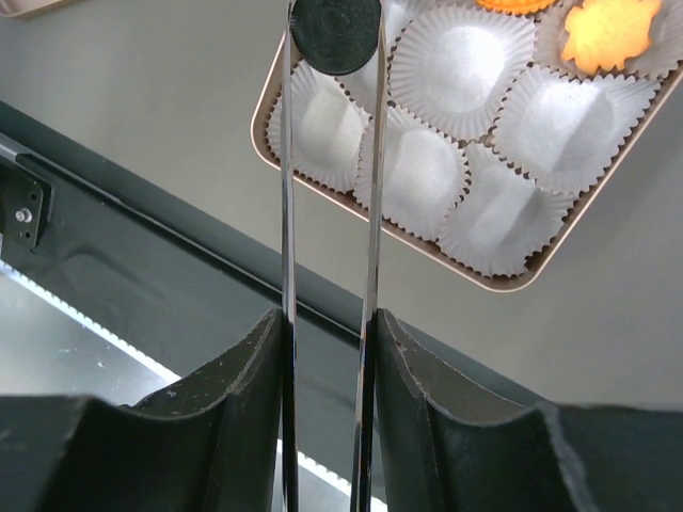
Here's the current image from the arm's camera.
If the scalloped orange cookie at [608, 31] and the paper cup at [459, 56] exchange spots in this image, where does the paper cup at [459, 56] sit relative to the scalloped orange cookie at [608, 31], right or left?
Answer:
Right.
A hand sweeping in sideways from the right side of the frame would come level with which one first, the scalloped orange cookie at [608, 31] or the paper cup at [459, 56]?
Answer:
The scalloped orange cookie.
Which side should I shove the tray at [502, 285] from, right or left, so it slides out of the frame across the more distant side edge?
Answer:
Right.
